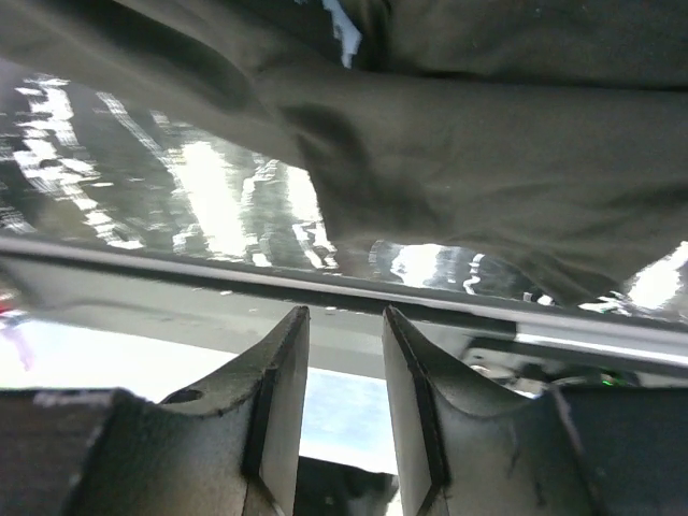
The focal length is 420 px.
Question: How far away from the viewer does pixel <538, 57> sit?
[A] 4.7 in
[B] 2.3 in
Answer: A

Question: How far away from the viewer does pixel <120, 234> sit?
[A] 8.1 in
[B] 17.2 in
[C] 25.2 in
[D] 11.8 in
Answer: D

Question: How far away from the viewer does pixel <463, 38> sit?
[A] 3.2 in
[B] 4.7 in
Answer: B

Question: How far away from the viewer does pixel <269, 206> sit?
[A] 9.7 in
[B] 2.6 in
[C] 5.0 in
Answer: A

Question: How far away from the viewer does pixel <604, 135> sit?
[A] 3.5 in
[B] 5.0 in
[C] 2.5 in
[D] 1.7 in
Answer: B

Question: How far away from the viewer does pixel <87, 276> sit?
[A] 14.1 in
[B] 8.2 in
Answer: A

Question: is pixel <260, 438> closer than 2 in to the camera
[A] Yes
[B] No
Answer: B

Question: What distance separates pixel <538, 57> from pixel <463, 38>?
[A] 1.9 in
[B] 0.9 in
Answer: B

